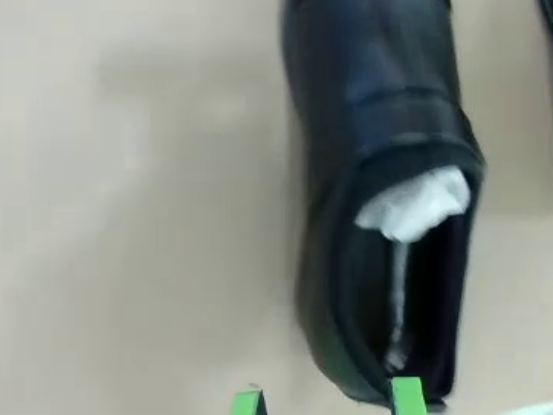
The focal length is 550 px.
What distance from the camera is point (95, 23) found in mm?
259

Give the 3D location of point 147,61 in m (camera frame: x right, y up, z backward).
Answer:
(-0.065, 0.074, -0.268)

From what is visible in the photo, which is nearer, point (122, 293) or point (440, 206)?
point (440, 206)

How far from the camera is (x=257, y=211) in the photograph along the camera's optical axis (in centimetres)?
29.4

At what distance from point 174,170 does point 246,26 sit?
0.082 meters

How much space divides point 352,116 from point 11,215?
0.581ft

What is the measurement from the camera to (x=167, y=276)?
0.951 feet

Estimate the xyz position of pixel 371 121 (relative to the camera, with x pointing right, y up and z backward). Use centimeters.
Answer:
(3.7, 3.5, -21.7)

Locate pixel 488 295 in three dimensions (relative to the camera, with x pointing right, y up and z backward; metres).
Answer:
(0.136, -0.055, -0.337)

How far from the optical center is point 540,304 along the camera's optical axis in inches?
13.74

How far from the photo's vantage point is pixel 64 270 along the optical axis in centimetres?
27.7

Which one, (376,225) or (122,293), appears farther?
(122,293)

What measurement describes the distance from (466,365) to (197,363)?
177 millimetres

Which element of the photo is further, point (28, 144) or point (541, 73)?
point (541, 73)

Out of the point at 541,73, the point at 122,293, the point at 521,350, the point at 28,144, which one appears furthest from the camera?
the point at 521,350

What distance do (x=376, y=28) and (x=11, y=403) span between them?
27.7 centimetres

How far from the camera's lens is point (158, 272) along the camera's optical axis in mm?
288

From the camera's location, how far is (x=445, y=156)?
21.1 centimetres

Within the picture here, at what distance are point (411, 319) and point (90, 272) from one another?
16.7 centimetres

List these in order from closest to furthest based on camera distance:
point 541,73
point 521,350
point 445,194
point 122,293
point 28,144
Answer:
point 445,194
point 28,144
point 122,293
point 541,73
point 521,350

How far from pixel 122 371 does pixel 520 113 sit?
0.281 metres

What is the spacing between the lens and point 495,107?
1.031ft

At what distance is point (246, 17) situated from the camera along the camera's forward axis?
27.5cm
